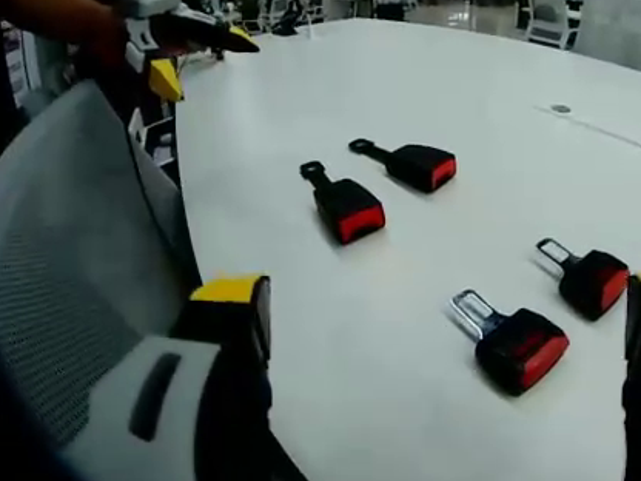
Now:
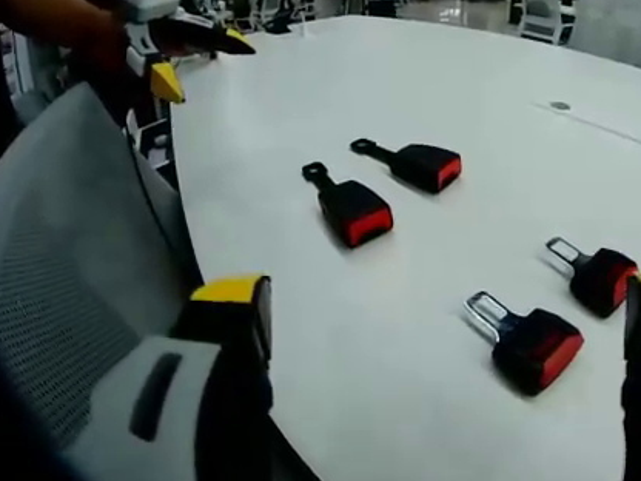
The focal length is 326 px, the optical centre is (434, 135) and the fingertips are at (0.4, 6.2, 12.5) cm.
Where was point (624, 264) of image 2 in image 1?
[615, 266]
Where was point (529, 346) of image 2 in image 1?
[510, 346]
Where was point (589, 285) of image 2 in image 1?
[578, 287]
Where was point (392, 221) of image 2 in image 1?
[384, 218]
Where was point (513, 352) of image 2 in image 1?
[495, 351]
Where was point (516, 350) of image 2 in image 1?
[498, 350]
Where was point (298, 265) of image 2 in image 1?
[293, 263]
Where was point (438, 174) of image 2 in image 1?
[432, 174]
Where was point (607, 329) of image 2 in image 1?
[595, 331]
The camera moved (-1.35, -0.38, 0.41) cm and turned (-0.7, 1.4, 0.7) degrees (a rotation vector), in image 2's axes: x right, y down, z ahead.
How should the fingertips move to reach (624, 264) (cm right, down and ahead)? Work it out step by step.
Same point in image 1: (615, 266)
Lens distortion: too large to triangulate
Depth ~ 21.1 cm
Right of the camera ~ 15.1 cm
Down from the camera ~ 10.2 cm
From the fingertips = (right, down, depth) - fingertips = (15.1, 10.2, 21.1) - (0.4, 6.2, 12.5) = (14.7, 4.0, 8.6) cm
Would the fingertips close on that exact spot? no
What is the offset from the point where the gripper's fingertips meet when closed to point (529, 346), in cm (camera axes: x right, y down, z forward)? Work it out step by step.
Same point in image 1: (510, 346)
Lens distortion: too large to triangulate
Depth ~ 16.1 cm
Right of the camera ~ 5.7 cm
Down from the camera ~ 12.7 cm
From the fingertips = (right, down, depth) - fingertips = (5.7, 12.7, 16.1) - (0.4, 6.2, 12.5) = (5.3, 6.5, 3.6) cm
Would the fingertips close on that exact spot? no
